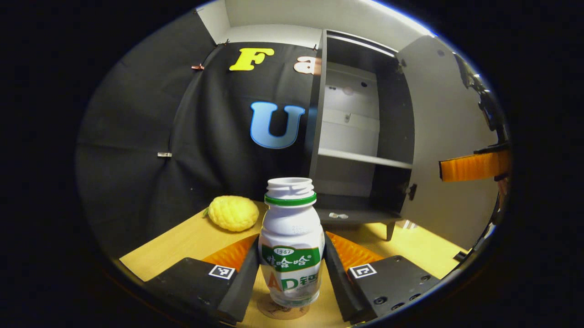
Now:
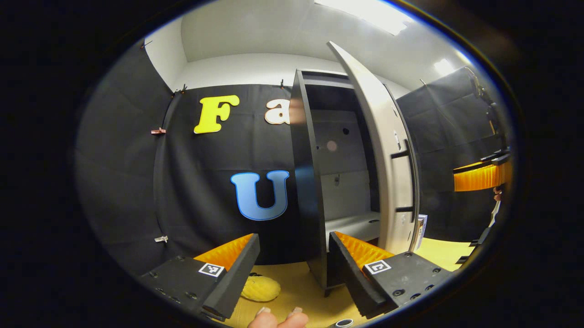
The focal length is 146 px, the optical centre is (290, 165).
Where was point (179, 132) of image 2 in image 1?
[215, 69]
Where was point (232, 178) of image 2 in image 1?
[253, 105]
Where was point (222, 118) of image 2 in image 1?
[256, 62]
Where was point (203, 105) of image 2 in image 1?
[241, 52]
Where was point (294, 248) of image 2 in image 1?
hidden
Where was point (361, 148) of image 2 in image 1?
[375, 101]
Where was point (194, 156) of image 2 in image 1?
[223, 86]
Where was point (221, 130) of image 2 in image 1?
[253, 70]
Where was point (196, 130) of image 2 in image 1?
[231, 68]
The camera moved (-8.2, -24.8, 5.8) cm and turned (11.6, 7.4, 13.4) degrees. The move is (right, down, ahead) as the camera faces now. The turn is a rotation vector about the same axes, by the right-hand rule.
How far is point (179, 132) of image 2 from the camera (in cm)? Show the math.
Same point in image 1: (215, 69)
Lens distortion: too large to triangulate
Depth by eye ≈ 72.8 cm
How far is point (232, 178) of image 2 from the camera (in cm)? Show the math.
Same point in image 1: (253, 105)
Lens distortion: too large to triangulate
Depth by eye ≈ 75.3 cm
